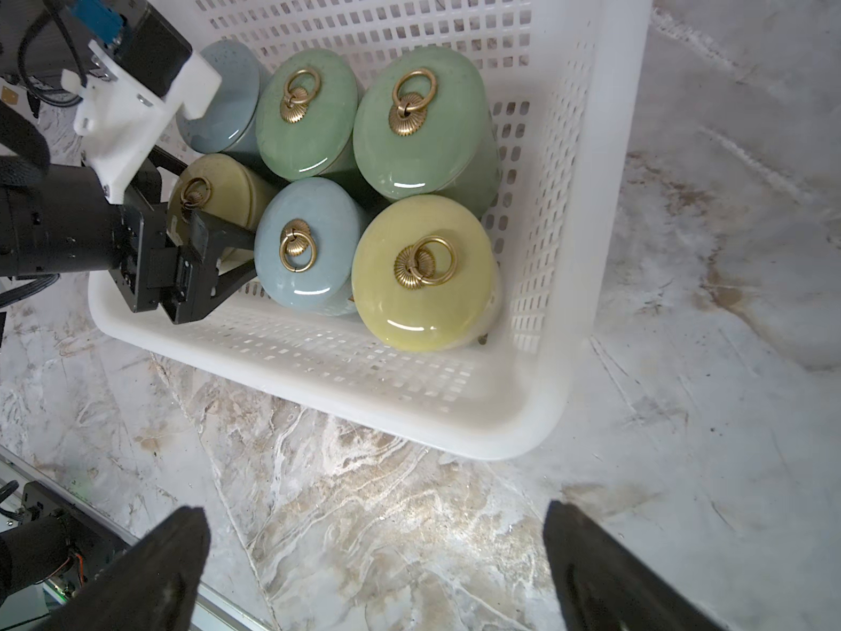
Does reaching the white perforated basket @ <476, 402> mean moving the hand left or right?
Confirmed: right.
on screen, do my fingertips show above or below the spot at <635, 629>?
In the shot, the fingertips are above the spot at <635, 629>.
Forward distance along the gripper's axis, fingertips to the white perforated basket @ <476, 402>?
Still 0.089 meters.
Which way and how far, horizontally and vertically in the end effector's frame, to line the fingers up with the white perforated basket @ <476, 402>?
Go 0.051 meters to the right and 0.033 meters down.
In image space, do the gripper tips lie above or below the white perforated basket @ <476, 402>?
The gripper tips appear below the white perforated basket @ <476, 402> in the photo.
